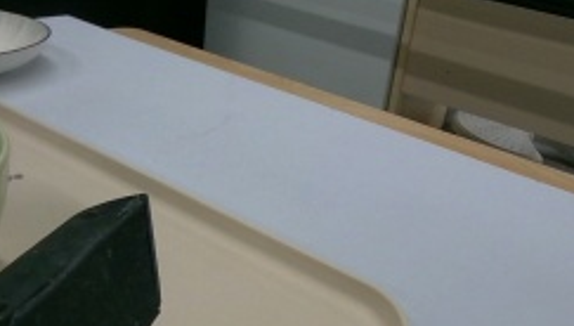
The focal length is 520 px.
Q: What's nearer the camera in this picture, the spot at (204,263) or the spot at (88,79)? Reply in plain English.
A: The spot at (204,263) is closer.
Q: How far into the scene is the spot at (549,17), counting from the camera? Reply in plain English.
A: About 46.8 inches.
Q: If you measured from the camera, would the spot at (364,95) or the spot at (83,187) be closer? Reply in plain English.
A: I'd say the spot at (83,187).
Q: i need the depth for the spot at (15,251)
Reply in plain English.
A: Looks like 10.3 inches.
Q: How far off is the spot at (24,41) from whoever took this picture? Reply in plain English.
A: I'd say 20.7 inches.
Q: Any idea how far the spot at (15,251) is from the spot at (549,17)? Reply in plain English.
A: Approximately 49.9 inches.
